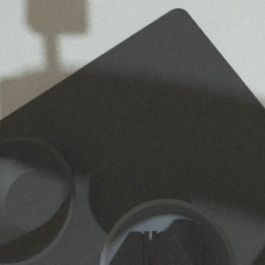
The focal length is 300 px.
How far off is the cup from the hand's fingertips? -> About 0.142 m.
